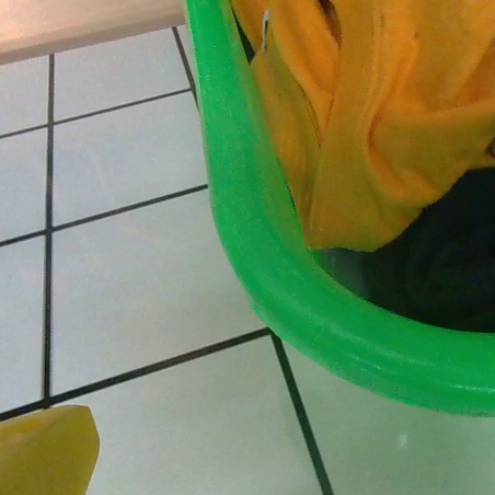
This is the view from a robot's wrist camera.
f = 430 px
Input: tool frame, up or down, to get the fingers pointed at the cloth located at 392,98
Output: up
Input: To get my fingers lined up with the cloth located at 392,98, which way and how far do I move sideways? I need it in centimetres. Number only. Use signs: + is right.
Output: 2.5
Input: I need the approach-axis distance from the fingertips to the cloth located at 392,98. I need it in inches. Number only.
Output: 2.5
